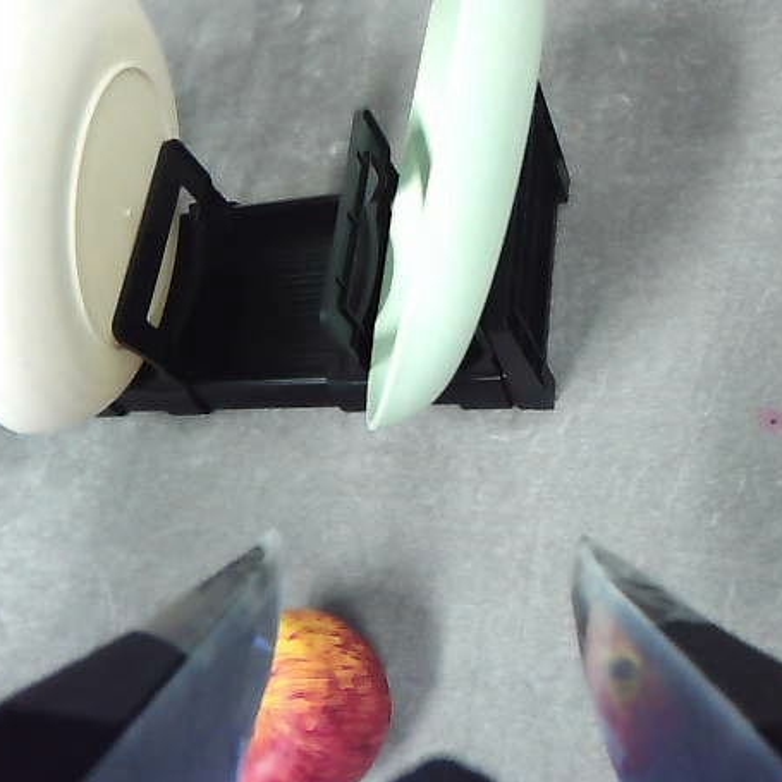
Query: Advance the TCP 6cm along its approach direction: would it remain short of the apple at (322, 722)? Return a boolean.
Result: true
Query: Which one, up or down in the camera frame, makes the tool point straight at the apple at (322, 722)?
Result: down
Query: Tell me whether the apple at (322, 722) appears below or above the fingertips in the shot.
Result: below
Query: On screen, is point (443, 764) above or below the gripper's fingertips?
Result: below
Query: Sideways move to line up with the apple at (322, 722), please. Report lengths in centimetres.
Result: 3.5cm left
